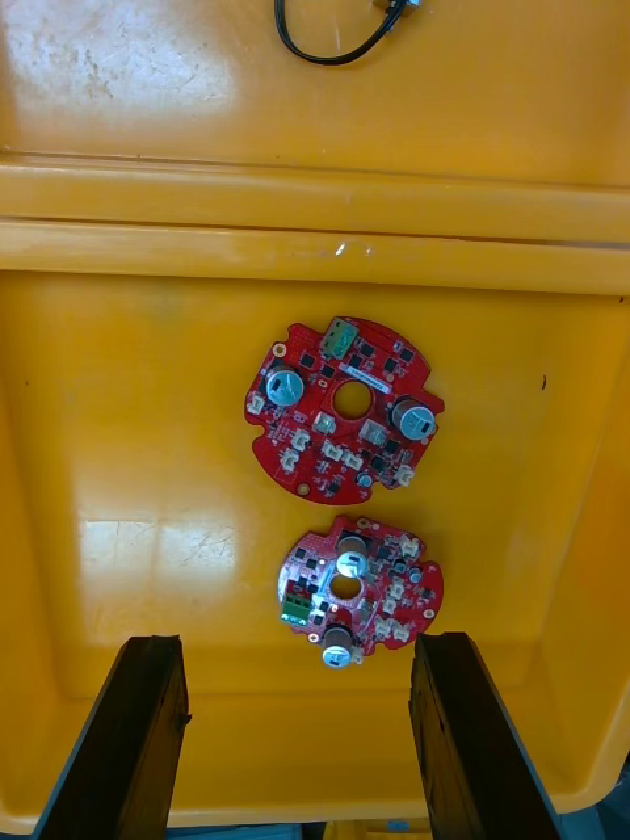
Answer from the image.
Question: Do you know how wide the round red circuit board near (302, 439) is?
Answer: Best guess: 9.0 cm.

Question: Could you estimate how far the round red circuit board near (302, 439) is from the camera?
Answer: Approximately 24.5 cm.

